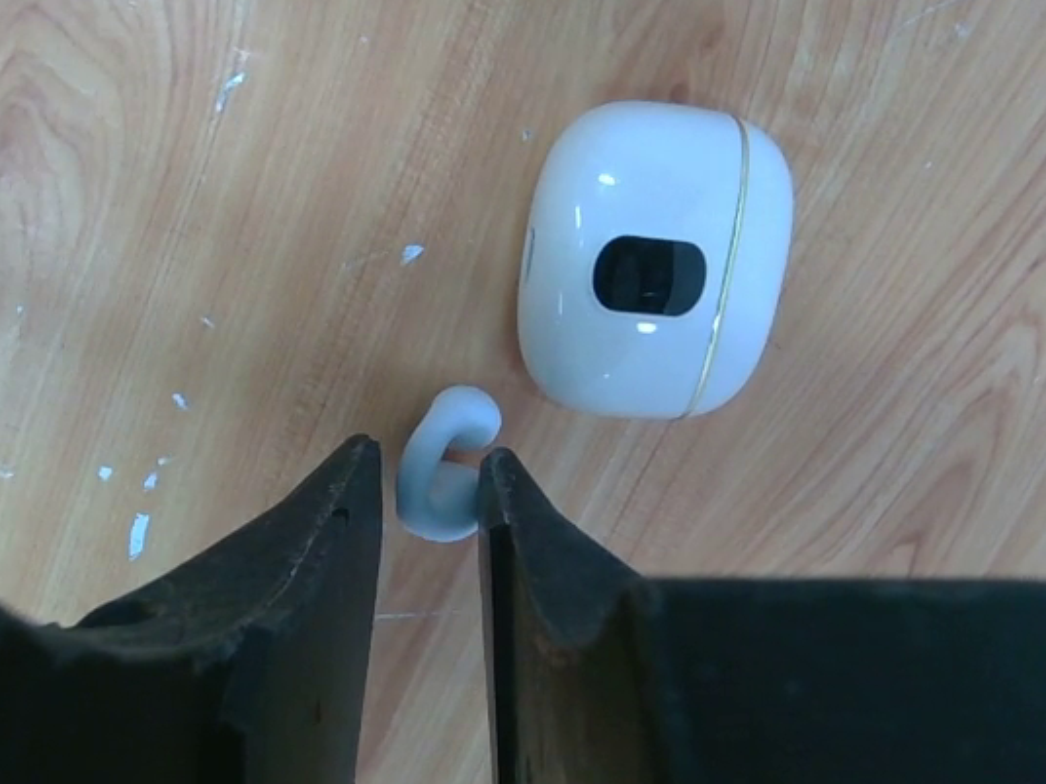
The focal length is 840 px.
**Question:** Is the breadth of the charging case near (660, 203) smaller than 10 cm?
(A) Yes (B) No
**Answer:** A

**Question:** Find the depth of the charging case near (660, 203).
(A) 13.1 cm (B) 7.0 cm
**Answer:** A

